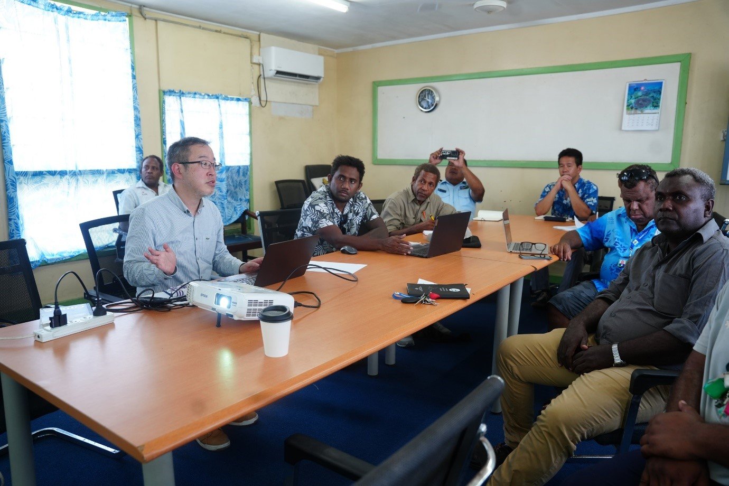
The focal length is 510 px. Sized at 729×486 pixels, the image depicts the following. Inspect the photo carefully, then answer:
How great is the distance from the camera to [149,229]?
221 centimetres

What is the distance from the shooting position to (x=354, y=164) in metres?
3.14

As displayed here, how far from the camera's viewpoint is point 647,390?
65.1 inches

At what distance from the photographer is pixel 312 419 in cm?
249

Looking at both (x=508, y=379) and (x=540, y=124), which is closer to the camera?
(x=508, y=379)

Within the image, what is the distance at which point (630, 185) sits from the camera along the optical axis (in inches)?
101

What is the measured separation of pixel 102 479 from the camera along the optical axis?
6.59 ft

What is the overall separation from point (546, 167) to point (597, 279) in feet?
8.43

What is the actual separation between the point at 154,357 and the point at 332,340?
492 mm

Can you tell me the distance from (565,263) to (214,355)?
453 cm

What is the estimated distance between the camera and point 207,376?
4.12 ft

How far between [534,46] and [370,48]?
84.4 inches

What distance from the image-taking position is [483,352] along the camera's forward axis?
337 cm

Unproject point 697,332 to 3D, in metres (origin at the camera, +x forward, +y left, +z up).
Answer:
(1.65, -1.09, -0.29)

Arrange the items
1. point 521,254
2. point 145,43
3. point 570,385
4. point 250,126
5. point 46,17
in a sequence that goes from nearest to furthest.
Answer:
point 570,385 < point 521,254 < point 46,17 < point 145,43 < point 250,126

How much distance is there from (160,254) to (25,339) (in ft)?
1.85

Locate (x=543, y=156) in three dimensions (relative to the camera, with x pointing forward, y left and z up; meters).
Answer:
(5.36, -1.90, 0.92)

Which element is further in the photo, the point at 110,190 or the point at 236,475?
the point at 110,190

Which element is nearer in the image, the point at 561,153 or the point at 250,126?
the point at 561,153

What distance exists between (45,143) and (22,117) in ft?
0.84

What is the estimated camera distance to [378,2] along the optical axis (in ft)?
15.1

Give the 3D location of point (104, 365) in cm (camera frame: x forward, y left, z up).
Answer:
(131, 67, -32)

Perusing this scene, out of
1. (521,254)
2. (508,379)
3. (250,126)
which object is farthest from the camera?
(250,126)
